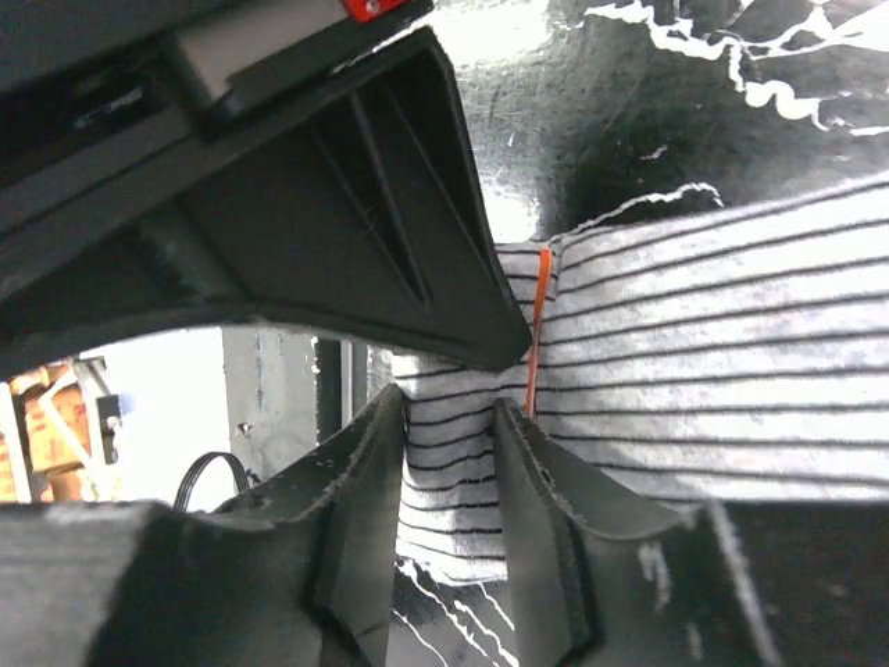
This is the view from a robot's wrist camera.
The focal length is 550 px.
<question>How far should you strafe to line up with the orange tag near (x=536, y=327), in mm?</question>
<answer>26 mm right, more or less.</answer>
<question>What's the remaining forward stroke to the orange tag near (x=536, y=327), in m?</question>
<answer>Looks like 0.019 m.</answer>
